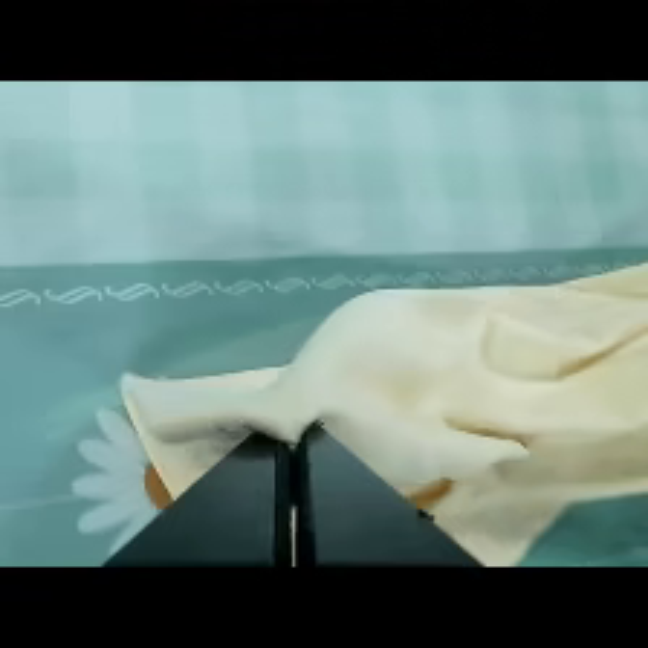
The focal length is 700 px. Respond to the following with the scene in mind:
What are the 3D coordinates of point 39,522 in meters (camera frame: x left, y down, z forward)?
(0.144, 0.103, 0.380)

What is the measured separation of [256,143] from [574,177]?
0.294 meters

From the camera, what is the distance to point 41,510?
0.382 m

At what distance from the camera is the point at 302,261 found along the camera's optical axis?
48.1 centimetres

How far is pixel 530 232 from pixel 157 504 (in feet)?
1.208

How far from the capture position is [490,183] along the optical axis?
1.852 ft

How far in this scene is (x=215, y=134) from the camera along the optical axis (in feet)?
1.552

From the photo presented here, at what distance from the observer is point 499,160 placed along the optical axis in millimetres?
573

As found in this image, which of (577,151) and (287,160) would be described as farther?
(577,151)

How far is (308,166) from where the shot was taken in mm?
497

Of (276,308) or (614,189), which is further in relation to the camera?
(614,189)

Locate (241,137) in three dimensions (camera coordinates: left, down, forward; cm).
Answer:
(4.2, -13.7, 48.0)

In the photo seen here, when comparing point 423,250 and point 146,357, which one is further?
point 423,250

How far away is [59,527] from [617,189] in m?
0.536

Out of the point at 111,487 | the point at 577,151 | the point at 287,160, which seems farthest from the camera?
the point at 577,151

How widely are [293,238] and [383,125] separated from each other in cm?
12.6

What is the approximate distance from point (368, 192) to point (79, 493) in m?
0.289

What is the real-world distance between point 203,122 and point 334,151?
9.8 cm

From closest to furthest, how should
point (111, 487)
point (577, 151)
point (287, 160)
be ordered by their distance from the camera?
point (111, 487), point (287, 160), point (577, 151)

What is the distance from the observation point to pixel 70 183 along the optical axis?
428 mm

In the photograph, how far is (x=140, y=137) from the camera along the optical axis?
45.1 cm

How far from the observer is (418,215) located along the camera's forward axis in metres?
0.528

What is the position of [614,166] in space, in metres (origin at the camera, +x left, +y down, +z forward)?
(-0.282, -0.153, 0.627)
